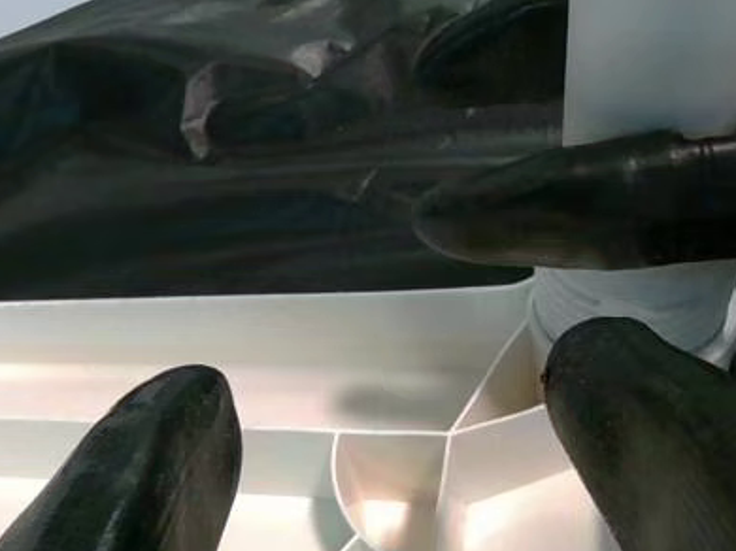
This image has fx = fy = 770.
### Quick one: depth of the point at column 214, row 42?
38.5 cm

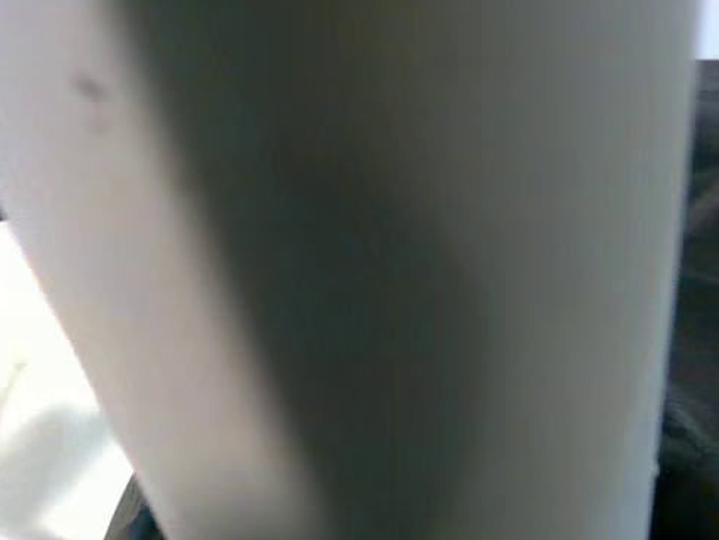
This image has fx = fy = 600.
### Quick one: depth of the point at column 559, row 163?
4.7 cm

